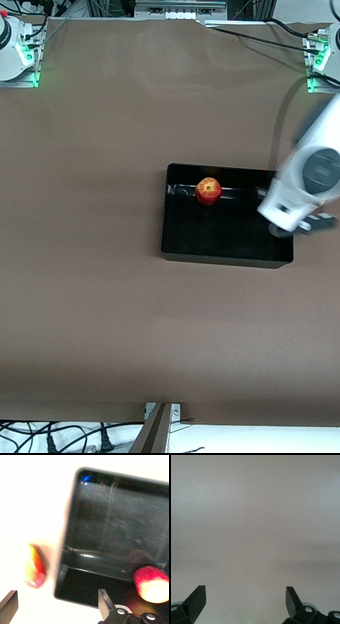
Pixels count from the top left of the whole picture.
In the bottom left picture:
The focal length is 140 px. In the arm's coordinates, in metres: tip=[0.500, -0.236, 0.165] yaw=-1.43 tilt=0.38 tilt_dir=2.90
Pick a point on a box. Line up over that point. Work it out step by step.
Box: at (70, 539)
Spot straight below the gripper: (74, 535)
Gap right in the image ≈ -0.009 m
Gap up in the image ≈ -0.012 m
Image right, in the arm's axes = (cos(yaw), sin(yaw)) = (cos(-1.43), sin(-1.43)) = (0.140, -0.990)
Image up, in the arm's axes = (-sin(yaw), cos(yaw)) = (0.990, 0.140)
Move = gap right * image right + gap up * image up = -0.009 * (0.140, -0.990) + (-0.012) * (0.990, 0.140) = (-0.013, 0.007) m
New position = tip + move = (0.500, -0.236) + (-0.013, 0.007) = (0.487, -0.229) m
Length of the move = sqrt((-0.013)^2 + 0.007^2) = 0.015 m
Already lined up (within 0.02 m)? 0.015 < 0.02, so yes
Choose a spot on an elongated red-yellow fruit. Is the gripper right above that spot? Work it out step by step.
Elongated red-yellow fruit: at (34, 566)
Spot straight below the gripper: (74, 535)
Gap right in the image ≈ -0.090 m
Gap up in the image ≈ -0.067 m
Image right, in the arm's axes = (cos(yaw), sin(yaw)) = (cos(-1.43), sin(-1.43)) = (0.140, -0.990)
Image up, in the arm's axes = (-sin(yaw), cos(yaw)) = (0.990, 0.140)
Move = gap right * image right + gap up * image up = -0.090 * (0.140, -0.990) + (-0.067) * (0.990, 0.140) = (-0.079, 0.080) m
New position = tip + move = (0.500, -0.236) + (-0.079, 0.080) = (0.421, -0.156) m
Length of the move = sqrt((-0.079)^2 + 0.080^2) = 0.112 m
Lined up (within 0.02 m)? 0.112 >= 0.02, so no
